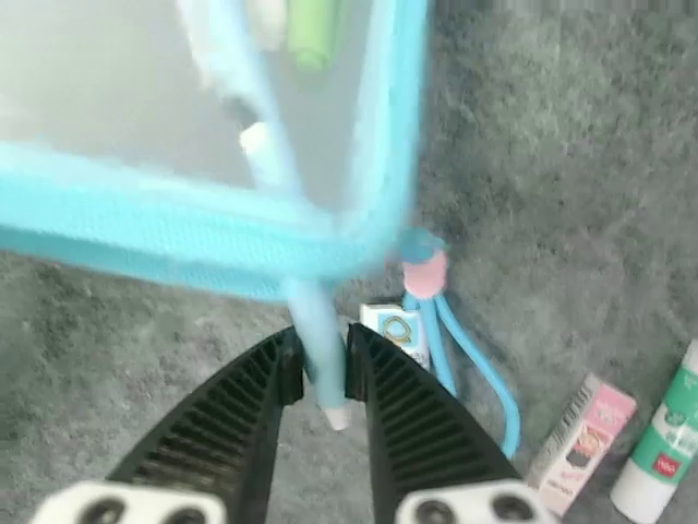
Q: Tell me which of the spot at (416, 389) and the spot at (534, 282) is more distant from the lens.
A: The spot at (534, 282)
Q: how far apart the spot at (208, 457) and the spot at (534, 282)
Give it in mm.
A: 163 mm
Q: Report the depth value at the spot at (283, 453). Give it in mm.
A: 226 mm
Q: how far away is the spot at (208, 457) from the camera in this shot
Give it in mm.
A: 85 mm
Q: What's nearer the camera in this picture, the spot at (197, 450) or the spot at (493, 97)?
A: The spot at (197, 450)
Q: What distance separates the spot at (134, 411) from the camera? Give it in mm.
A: 221 mm
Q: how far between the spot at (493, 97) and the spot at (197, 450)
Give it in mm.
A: 168 mm
